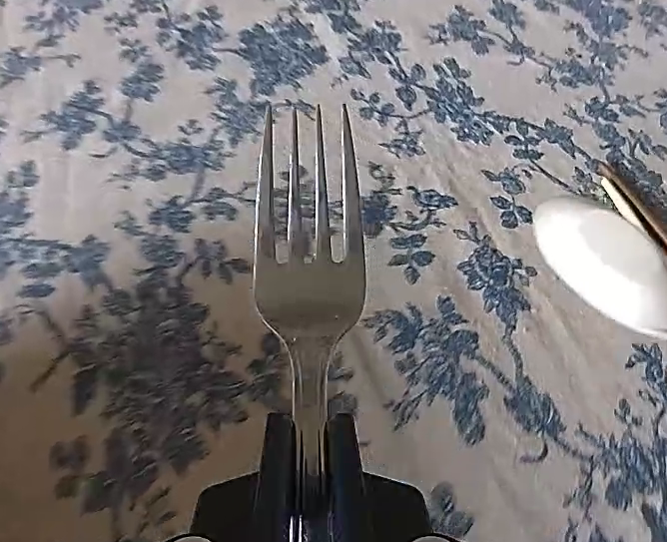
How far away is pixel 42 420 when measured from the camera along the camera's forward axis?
19.9cm

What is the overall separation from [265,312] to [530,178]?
0.18 m

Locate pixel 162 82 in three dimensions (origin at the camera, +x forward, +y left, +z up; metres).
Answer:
(0.310, 0.091, 0.102)

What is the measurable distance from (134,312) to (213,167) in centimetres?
8.1

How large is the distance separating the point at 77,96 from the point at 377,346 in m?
0.21

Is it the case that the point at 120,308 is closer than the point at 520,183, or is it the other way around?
the point at 120,308

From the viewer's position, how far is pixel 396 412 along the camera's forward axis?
8.14 inches

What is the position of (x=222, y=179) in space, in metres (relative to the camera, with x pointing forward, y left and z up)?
(0.268, 0.049, 0.041)

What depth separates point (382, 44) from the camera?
0.33 metres

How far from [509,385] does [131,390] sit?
13.6cm

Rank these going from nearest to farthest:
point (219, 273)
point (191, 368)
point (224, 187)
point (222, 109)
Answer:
point (191, 368), point (219, 273), point (224, 187), point (222, 109)

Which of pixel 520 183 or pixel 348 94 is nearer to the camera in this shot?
pixel 520 183

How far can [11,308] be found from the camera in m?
0.23

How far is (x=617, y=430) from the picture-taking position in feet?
0.66

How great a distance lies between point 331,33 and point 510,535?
0.916ft

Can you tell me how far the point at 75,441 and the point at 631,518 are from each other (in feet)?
0.64

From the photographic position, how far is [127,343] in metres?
0.22

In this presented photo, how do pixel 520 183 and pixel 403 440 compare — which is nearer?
pixel 403 440

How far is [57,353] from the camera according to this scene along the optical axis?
0.704 feet

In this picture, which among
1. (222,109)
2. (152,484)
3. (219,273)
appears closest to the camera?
(152,484)

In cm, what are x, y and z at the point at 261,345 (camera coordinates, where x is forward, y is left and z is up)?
(22.0, 2.6, -2.7)

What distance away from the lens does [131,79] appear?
0.31m

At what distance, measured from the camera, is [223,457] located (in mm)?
195
